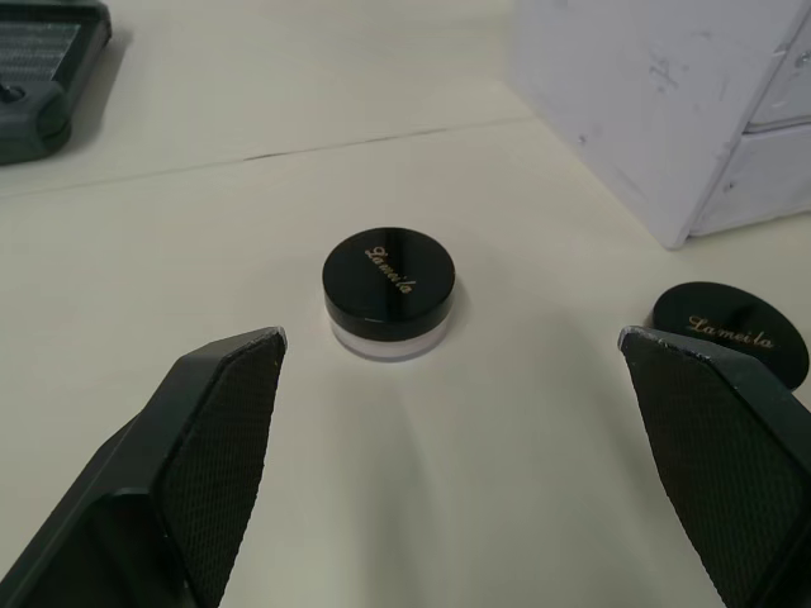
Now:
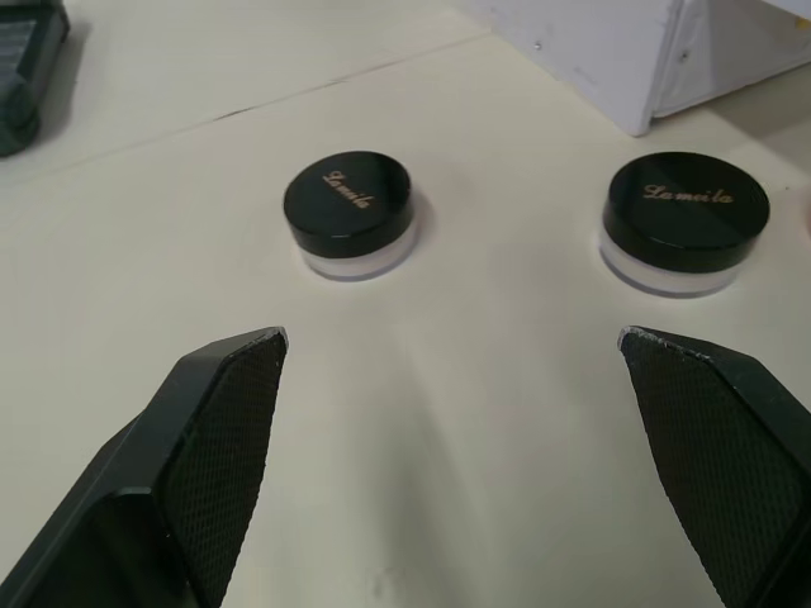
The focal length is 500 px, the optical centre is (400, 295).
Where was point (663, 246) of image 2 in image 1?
hidden
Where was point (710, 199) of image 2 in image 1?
[751, 341]
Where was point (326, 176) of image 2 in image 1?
[369, 251]
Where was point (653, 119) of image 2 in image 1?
[689, 237]
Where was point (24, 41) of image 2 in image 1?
[66, 45]
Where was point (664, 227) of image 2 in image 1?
hidden
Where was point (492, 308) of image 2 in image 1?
[522, 417]
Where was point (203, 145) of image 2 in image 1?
[237, 185]
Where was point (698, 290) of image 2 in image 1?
hidden
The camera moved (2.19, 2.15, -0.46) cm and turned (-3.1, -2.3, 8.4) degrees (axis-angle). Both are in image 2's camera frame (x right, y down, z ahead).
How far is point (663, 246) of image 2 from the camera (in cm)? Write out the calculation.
Same point in image 1: hidden, so can't triangulate
Depth: about 16.2 cm
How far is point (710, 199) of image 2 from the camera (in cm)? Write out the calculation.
Same point in image 1: (751, 341)
Lens distortion: too large to triangulate
Depth: about 16.9 cm
